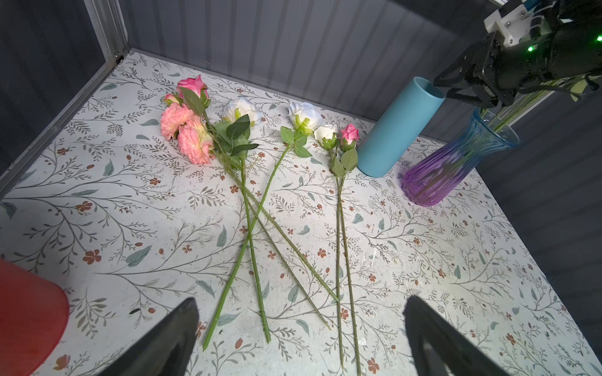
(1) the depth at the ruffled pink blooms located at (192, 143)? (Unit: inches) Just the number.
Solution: 14.3
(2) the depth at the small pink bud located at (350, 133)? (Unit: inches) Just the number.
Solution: 21.4
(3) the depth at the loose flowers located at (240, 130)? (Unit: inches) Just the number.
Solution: 16.6
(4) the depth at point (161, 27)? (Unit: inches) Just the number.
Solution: 20.3
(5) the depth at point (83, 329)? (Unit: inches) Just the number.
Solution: 9.4
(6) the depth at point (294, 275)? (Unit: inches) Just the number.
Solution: 13.3
